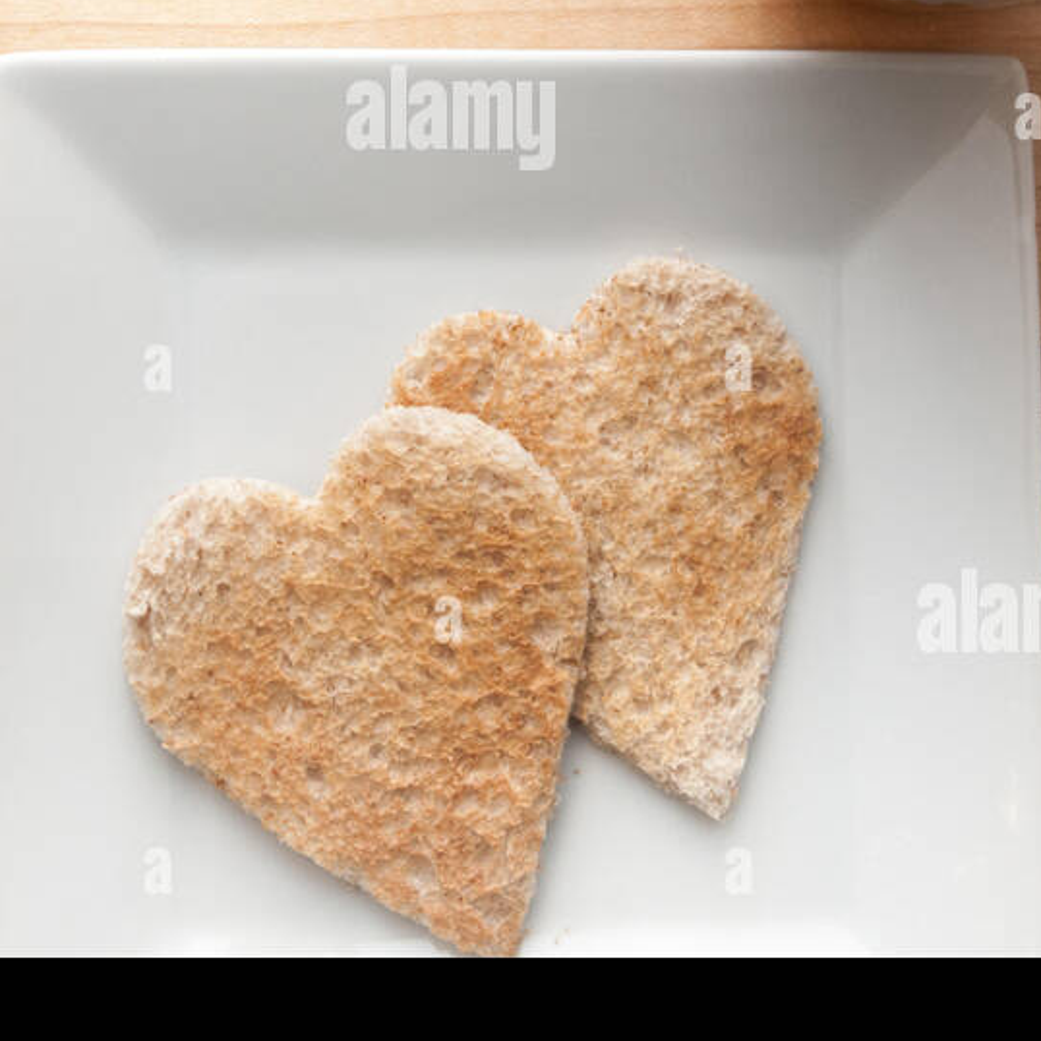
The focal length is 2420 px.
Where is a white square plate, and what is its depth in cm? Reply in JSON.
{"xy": [297, 337], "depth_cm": 39.7}
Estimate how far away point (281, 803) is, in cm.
38.3
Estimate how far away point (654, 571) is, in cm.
38.8
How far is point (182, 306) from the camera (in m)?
0.396
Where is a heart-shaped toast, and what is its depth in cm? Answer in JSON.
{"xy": [378, 660], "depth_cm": 38.3}
